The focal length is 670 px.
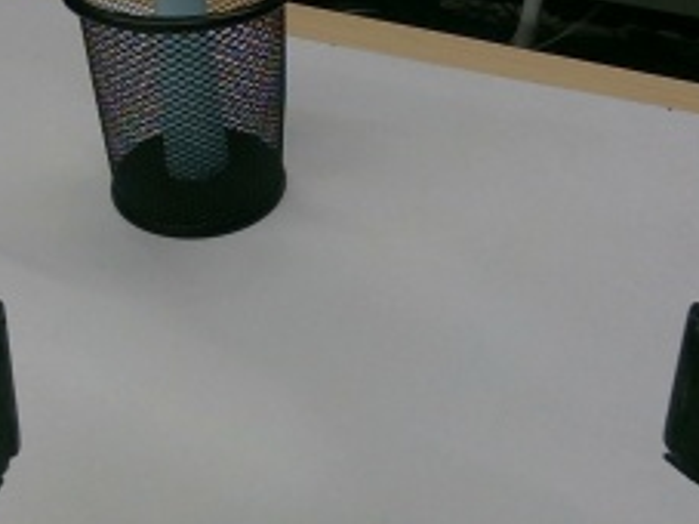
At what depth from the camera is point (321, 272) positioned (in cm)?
27.7

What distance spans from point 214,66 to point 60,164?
12.9 cm

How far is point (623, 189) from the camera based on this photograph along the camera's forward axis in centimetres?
33.3

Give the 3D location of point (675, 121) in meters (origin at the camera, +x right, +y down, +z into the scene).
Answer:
(0.174, -0.075, 0.380)

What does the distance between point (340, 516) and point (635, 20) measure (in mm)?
2086

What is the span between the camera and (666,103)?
1.454 feet

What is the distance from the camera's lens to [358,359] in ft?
0.803

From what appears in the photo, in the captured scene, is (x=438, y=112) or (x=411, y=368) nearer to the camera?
(x=411, y=368)

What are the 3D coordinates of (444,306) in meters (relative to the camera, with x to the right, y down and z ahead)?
(0.037, 0.018, 0.267)

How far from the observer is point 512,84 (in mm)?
407

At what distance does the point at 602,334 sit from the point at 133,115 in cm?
19.7

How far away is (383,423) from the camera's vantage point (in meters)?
0.225

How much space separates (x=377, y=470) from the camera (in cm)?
21.1

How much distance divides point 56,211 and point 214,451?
0.152 m

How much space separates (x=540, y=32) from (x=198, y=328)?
186.1cm

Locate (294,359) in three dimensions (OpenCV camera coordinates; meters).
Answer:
(-0.021, 0.035, 0.243)

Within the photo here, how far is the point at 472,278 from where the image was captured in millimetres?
280

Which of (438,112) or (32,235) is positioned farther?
(438,112)

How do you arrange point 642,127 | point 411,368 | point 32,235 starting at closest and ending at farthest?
point 411,368
point 32,235
point 642,127

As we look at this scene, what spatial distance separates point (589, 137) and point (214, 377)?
0.791 feet

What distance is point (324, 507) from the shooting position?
0.200 m

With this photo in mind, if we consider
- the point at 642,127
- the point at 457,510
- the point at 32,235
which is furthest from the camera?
the point at 642,127

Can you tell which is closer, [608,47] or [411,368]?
[411,368]
